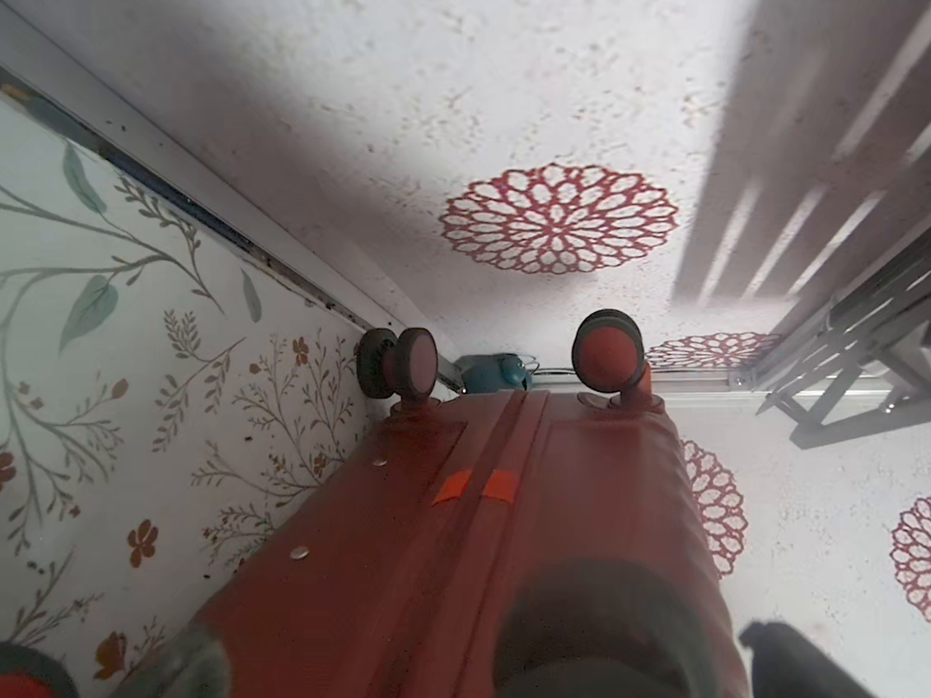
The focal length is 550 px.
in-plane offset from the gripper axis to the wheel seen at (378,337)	9.4 centimeters left / 10.2 centimeters down
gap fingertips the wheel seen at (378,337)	34.0 centimeters
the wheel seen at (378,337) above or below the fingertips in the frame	above
